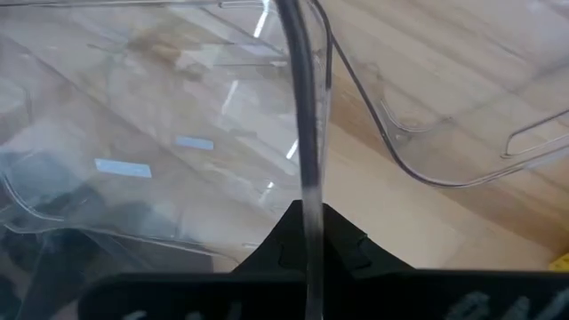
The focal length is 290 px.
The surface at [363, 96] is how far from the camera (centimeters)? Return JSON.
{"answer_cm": 23.7}

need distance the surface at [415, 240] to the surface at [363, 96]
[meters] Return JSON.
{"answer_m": 0.133}

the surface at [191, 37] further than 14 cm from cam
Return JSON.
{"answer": true}

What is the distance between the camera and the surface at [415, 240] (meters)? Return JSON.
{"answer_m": 0.250}

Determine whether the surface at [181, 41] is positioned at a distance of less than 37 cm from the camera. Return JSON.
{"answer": true}

